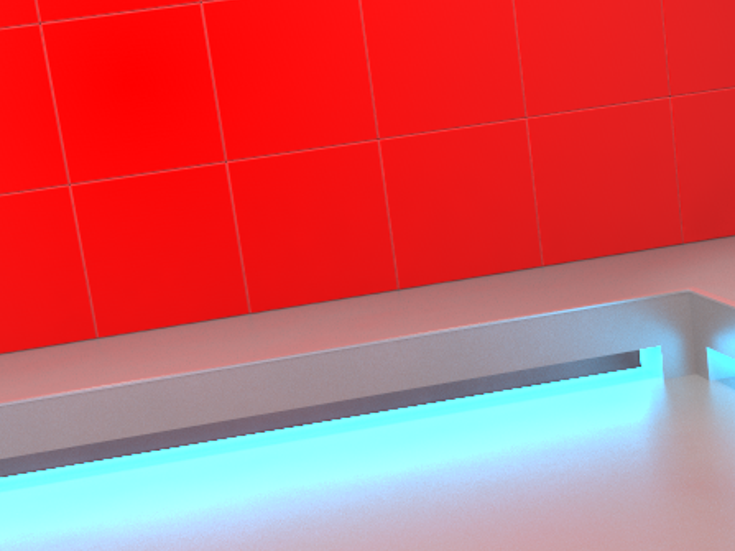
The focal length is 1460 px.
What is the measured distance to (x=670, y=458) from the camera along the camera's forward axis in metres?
3.45

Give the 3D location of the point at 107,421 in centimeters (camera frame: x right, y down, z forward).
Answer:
(-71, 40, 396)

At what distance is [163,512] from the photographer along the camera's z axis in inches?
141

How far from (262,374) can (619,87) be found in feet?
5.53

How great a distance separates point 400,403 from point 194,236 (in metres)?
0.94

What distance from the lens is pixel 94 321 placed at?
4728 mm

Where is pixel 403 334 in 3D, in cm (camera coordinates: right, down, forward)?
(10, 17, 408)

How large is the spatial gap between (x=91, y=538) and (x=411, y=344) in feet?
3.58

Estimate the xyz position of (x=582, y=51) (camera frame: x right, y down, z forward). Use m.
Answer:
(0.71, -0.73, 4.86)

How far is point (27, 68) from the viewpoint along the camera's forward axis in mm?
4592

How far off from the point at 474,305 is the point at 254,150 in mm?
906

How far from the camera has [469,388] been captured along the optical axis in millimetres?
4324

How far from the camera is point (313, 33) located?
15.5 feet

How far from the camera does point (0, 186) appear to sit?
4624 mm

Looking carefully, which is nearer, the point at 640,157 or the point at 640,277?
the point at 640,277

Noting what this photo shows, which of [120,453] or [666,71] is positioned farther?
[666,71]

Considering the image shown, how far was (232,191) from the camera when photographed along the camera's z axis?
4.74m

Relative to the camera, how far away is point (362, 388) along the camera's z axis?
13.3ft

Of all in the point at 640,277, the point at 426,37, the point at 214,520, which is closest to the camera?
the point at 214,520

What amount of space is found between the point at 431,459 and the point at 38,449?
1082mm

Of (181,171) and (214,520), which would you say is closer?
(214,520)

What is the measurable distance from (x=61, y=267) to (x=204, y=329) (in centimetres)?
50

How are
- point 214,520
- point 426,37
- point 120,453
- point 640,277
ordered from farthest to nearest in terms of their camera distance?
1. point 426,37
2. point 640,277
3. point 120,453
4. point 214,520
